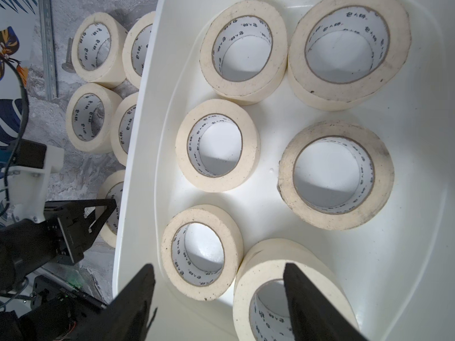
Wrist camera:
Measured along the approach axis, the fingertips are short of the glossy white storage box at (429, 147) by five inches.
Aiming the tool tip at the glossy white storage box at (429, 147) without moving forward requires nine inches right and one inch up.
